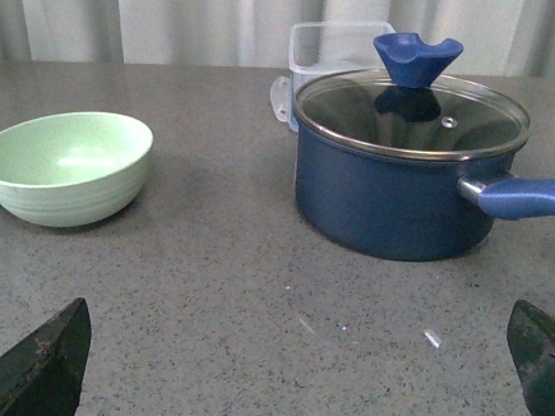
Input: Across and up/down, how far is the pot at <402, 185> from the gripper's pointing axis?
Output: 9.1 cm to the right, 8.6 cm down
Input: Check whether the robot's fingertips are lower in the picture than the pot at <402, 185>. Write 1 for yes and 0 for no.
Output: 1
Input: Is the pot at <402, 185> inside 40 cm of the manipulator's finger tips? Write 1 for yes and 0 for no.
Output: 1
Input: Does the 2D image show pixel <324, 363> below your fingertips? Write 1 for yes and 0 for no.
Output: 1
